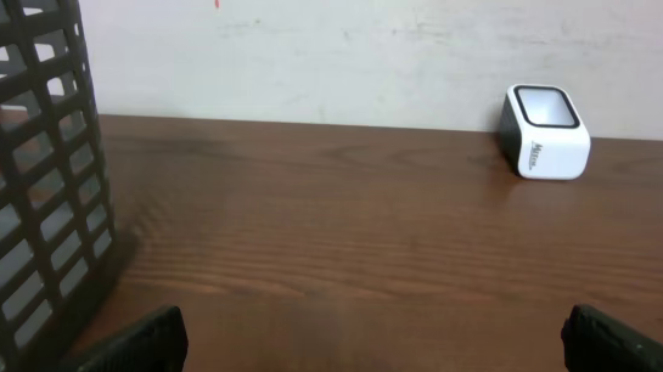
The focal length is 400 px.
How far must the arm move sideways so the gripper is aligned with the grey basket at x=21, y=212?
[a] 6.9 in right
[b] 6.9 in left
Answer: b
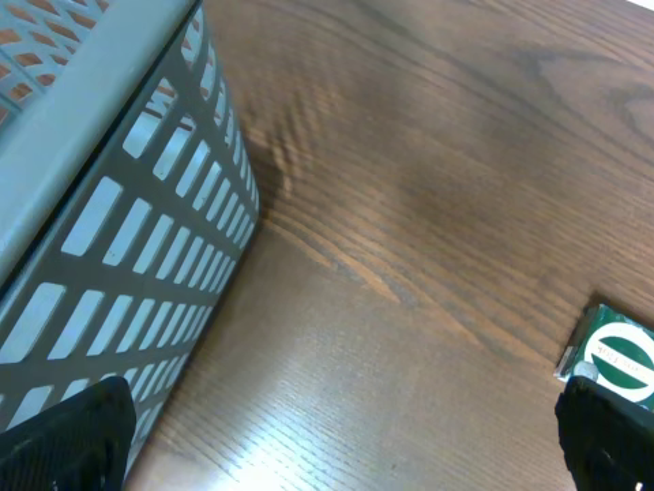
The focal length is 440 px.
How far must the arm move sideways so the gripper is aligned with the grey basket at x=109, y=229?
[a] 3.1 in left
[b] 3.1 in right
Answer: a
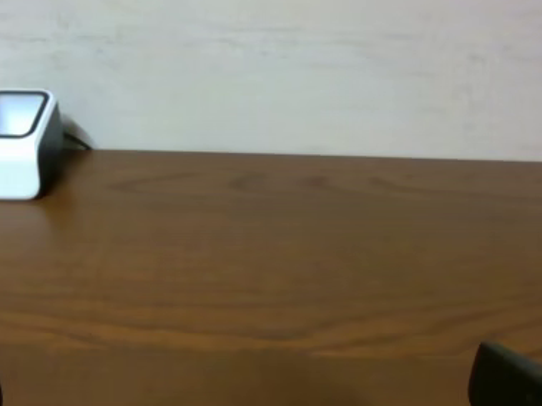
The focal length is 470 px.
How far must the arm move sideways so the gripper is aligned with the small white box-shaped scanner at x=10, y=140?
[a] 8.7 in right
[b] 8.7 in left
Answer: b
